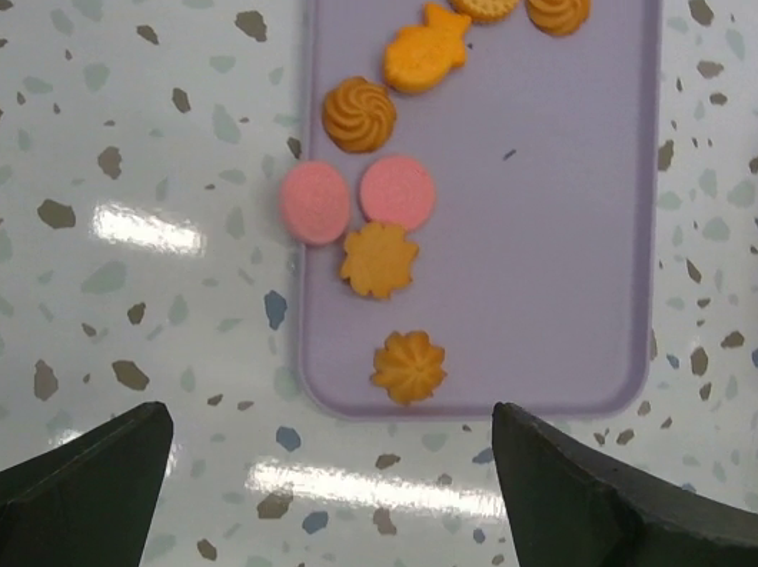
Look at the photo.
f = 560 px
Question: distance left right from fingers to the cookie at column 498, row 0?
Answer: Right 9.1 centimetres.

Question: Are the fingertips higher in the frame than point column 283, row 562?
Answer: Yes.

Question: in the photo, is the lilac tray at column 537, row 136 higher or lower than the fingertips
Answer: Higher.

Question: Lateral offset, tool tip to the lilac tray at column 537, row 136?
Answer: Right 11.9 centimetres.

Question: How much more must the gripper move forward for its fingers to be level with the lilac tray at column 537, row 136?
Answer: 23.1 centimetres.

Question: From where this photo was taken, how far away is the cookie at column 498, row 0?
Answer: 32.3 centimetres.

